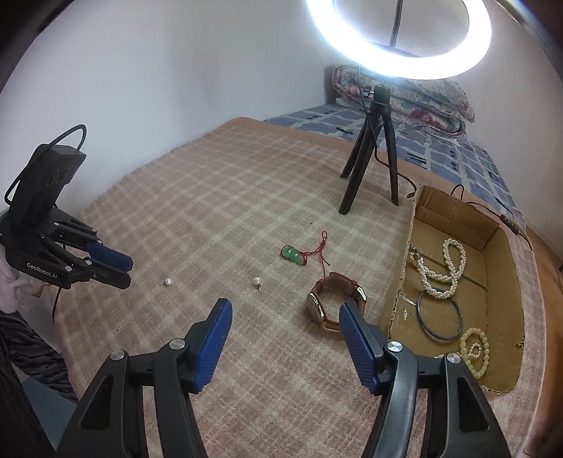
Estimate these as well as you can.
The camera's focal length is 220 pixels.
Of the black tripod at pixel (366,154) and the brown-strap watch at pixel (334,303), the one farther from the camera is the black tripod.
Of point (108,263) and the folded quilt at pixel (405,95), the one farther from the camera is the folded quilt at pixel (405,95).
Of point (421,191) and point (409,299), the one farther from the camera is point (421,191).
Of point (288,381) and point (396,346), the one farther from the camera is point (288,381).
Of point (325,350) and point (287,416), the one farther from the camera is point (325,350).
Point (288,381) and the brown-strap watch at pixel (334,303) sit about 9.3 cm from each other.
